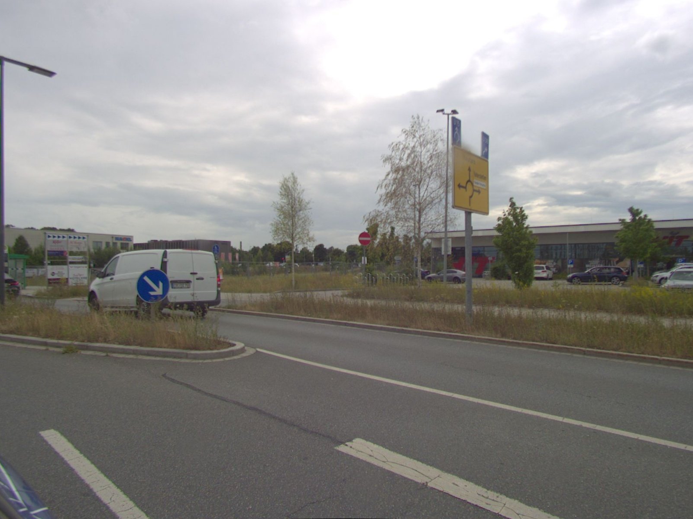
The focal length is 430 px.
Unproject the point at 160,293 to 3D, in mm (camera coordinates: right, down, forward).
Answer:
(-3295, 591, 7668)

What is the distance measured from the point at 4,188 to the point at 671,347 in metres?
15.8

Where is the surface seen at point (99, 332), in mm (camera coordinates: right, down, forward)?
(-4486, 1298, 7857)

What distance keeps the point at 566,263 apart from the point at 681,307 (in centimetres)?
4988

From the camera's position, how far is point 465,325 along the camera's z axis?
32.1 ft

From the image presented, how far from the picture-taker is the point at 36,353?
716 centimetres

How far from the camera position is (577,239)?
184 feet

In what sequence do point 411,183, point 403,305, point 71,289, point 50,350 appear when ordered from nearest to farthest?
1. point 50,350
2. point 403,305
3. point 411,183
4. point 71,289

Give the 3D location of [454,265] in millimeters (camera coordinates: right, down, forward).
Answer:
(16405, 824, 65209)

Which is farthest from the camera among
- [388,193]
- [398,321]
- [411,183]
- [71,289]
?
[71,289]

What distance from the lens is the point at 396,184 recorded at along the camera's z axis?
19.9 metres

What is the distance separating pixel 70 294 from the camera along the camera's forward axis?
75.5ft

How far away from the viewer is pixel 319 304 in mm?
13559

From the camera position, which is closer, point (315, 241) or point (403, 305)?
point (403, 305)

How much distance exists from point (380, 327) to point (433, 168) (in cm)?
1072

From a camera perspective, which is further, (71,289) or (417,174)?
(71,289)

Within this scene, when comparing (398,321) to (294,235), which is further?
(294,235)

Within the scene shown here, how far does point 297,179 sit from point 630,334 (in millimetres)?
20506

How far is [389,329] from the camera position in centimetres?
983

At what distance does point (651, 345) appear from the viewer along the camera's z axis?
7.28 metres

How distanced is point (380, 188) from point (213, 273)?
11.5m

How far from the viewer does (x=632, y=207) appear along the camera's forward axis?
3279 cm

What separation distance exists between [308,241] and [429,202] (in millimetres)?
9697
